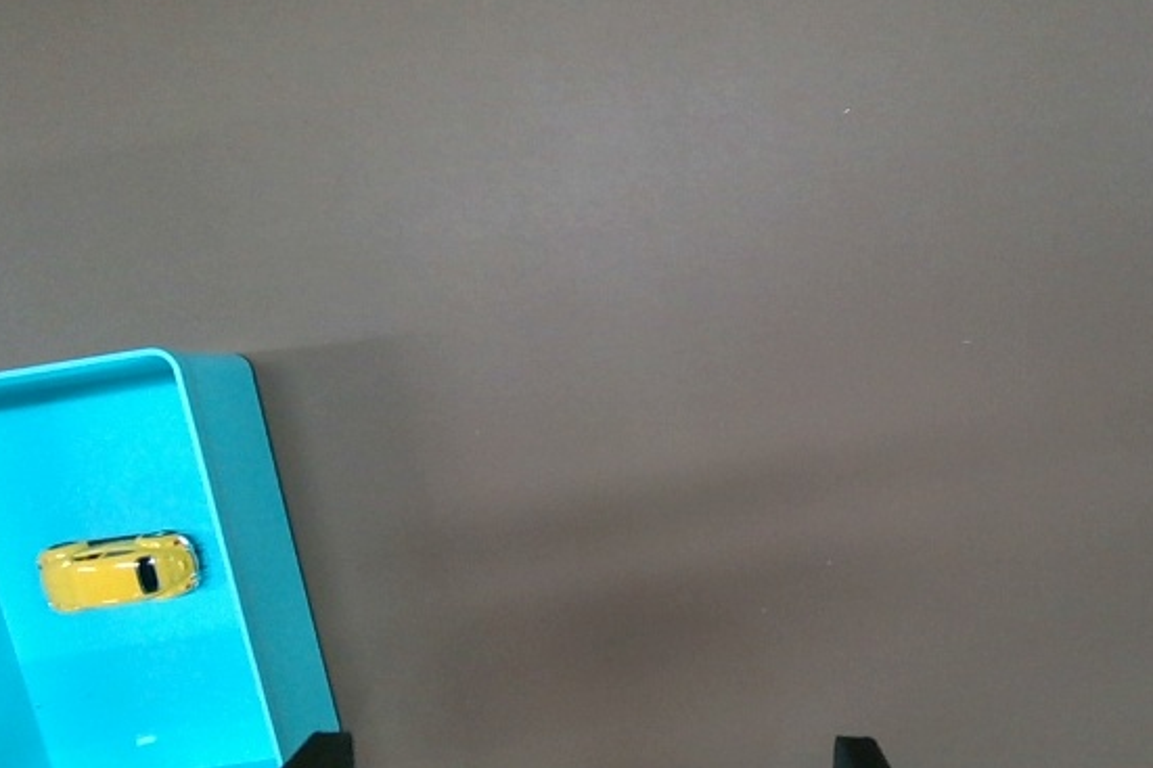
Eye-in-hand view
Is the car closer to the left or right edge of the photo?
left
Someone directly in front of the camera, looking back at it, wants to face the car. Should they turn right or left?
right
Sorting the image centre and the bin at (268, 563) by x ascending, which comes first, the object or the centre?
the object
